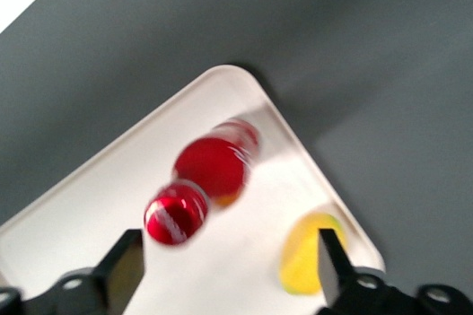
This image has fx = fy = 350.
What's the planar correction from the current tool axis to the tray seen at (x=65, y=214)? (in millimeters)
Left: 182 millimeters, down: 71 millimeters.
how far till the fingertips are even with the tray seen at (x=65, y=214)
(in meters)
0.195 meters.
